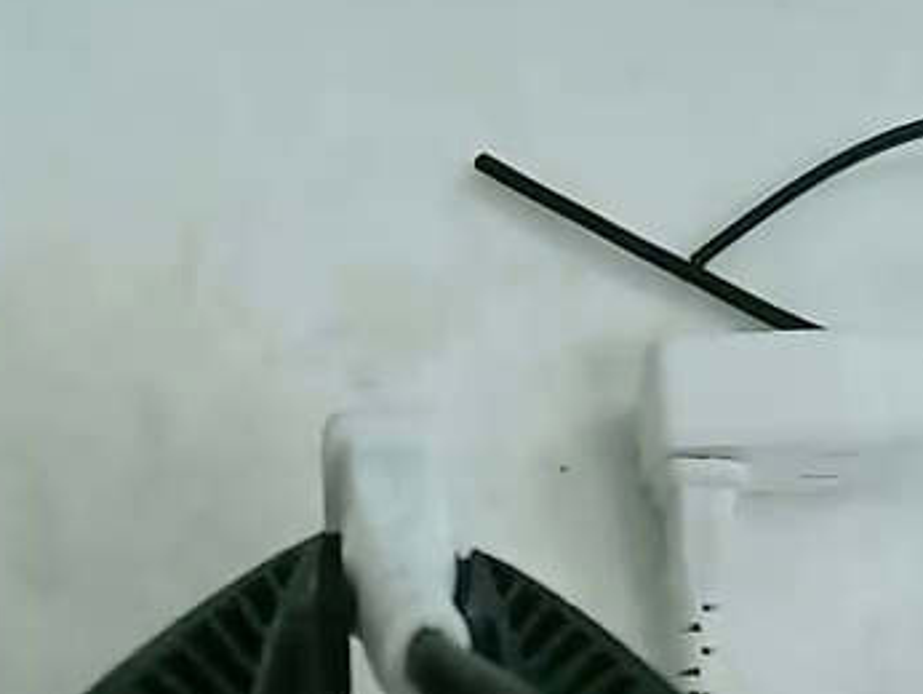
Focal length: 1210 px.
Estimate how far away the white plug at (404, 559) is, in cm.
13.3
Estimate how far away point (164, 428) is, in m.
0.24
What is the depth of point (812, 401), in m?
0.21
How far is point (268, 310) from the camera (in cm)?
25.7
